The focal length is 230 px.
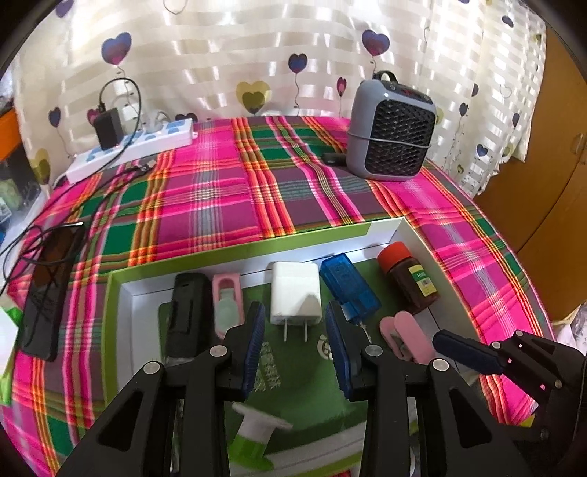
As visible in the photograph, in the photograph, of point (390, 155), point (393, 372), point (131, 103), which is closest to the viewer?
point (393, 372)

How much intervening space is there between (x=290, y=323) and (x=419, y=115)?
25.9cm

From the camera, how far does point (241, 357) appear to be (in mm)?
75

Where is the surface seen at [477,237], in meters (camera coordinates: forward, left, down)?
(0.233, -0.252, -0.016)

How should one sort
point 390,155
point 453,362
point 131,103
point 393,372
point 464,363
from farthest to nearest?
point 131,103 → point 390,155 → point 453,362 → point 464,363 → point 393,372

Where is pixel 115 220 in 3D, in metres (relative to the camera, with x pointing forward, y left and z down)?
(0.191, 0.196, -0.032)

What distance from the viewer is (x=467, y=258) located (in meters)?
0.20

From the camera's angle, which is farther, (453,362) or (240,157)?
(240,157)

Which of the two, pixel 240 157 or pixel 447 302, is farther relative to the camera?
pixel 240 157

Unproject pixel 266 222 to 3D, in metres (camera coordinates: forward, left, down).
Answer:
(0.208, 0.025, -0.025)

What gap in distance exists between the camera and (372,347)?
78mm

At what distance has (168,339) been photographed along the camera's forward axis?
0.370ft

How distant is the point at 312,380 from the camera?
12.5 cm

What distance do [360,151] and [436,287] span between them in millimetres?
171

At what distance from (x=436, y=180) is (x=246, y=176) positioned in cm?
30.5

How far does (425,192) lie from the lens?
281mm

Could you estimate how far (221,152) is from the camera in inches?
11.45

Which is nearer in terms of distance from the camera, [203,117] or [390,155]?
[390,155]

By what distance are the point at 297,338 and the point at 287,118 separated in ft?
1.35

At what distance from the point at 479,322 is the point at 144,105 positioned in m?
0.59

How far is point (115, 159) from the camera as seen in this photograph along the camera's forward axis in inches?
10.22

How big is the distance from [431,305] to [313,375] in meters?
0.11

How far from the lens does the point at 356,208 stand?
0.23m
